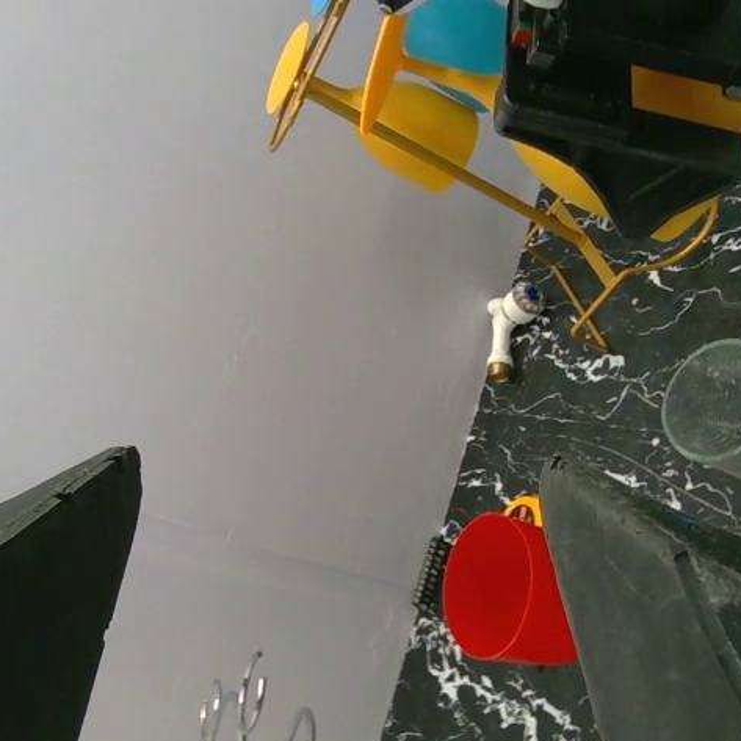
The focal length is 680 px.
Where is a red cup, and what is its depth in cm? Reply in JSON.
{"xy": [495, 556], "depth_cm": 42.9}
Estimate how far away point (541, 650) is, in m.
0.37
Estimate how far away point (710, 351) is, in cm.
37.0
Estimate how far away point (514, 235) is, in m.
0.79
